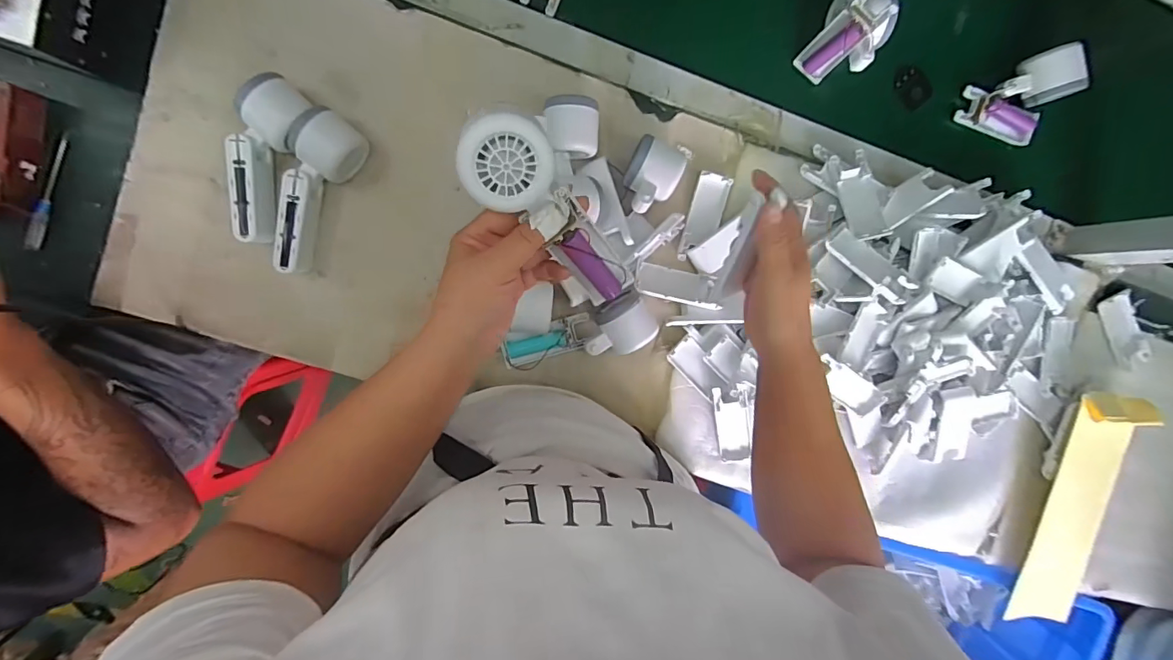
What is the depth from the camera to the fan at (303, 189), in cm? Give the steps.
Opposite edges: (350, 123), (274, 268)
True size across the view ~ 16.7 cm
Size in the image = sqrt((350 - 274)**2 + (268 - 123)**2) = 164 px
Focal length ~ 500 px
Depth = focal length * true size / size in the image = 500 * 16.7 / 164 = 50.9 cm
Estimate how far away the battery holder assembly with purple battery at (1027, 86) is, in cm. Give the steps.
Opposite edges: (952, 120), (1087, 61)
True size across the view ~ 17.4 cm
Size in the image = sqrt((1087 - 952)**2 + (120 - 61)**2) = 147 px
Depth = focal length * true size / size in the image = 500 * 17.4 / 147 = 59.2 cm
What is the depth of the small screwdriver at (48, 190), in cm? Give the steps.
Opposite edges: (61, 136), (32, 250)
True size across the view ~ 11.9 cm
Size in the image = sqrt((61 - 32)**2 + (250 - 136)**2) = 118 px
Depth = focal length * true size / size in the image = 500 * 11.9 / 118 = 50.4 cm
